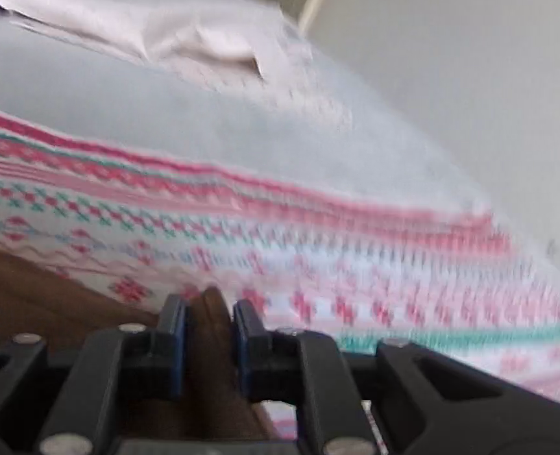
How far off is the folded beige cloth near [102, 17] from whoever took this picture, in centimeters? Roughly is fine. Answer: about 42 centimeters
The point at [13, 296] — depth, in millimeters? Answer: about 129 millimeters
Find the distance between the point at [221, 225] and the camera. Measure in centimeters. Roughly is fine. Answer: about 25 centimeters
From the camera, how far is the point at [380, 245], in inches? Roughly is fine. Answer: about 12 inches
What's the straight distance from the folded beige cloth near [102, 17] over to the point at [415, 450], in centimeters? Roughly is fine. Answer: about 47 centimeters
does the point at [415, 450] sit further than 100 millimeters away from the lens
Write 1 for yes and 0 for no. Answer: 0
